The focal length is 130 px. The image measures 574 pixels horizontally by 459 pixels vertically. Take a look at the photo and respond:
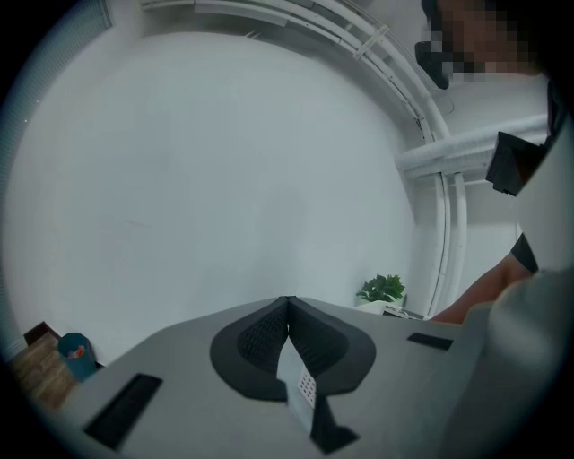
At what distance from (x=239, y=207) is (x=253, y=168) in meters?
0.183

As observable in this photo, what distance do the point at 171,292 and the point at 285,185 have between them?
2.195ft

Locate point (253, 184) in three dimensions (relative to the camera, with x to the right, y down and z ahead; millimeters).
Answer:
(-141, -195, 541)

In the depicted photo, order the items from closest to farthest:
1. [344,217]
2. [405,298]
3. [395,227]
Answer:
[344,217], [395,227], [405,298]

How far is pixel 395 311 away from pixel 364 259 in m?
0.473

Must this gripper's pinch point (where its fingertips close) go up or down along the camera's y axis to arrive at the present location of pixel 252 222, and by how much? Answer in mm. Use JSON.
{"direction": "up", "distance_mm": 85}

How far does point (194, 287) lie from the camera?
1.486 ft

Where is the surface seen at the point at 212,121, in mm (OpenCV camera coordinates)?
(-337, -494, 465)

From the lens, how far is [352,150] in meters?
0.751

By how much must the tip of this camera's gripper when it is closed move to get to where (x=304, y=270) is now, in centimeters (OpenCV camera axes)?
(7.6, 13.8, 52.2)

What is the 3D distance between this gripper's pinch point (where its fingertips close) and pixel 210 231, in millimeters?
484

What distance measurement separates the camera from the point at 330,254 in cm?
68.7

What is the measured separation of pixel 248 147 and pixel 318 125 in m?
0.453

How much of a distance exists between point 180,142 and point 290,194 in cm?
53.9

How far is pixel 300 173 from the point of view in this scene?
24.39 inches

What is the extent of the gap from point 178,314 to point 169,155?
0.663m

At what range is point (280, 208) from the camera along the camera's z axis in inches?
23.03

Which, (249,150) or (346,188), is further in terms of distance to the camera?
(346,188)

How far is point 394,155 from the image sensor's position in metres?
0.970

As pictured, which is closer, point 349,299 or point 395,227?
point 349,299

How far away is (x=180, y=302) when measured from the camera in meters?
0.428

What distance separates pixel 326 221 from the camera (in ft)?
2.208

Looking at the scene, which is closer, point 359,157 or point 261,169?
point 261,169

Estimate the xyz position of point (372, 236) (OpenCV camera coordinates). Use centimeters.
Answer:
(57.5, 3.8, 81.9)

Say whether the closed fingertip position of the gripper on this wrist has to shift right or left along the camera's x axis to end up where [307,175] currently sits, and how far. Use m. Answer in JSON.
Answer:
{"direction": "right", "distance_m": 0.091}

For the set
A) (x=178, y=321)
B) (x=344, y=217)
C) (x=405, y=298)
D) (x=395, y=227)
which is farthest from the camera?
(x=405, y=298)

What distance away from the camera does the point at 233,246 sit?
51.6 cm
